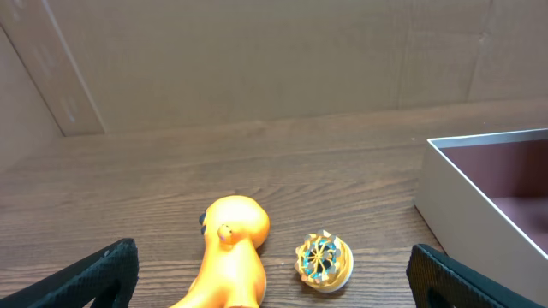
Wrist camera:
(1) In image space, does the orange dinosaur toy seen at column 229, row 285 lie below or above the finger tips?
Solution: Below.
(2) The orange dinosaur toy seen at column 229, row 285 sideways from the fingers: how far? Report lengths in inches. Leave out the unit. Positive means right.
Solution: -1.3
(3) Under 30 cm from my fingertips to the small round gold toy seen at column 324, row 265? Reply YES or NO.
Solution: YES.
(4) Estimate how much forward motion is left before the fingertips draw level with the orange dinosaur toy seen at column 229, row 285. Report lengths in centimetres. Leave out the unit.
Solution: 6.9
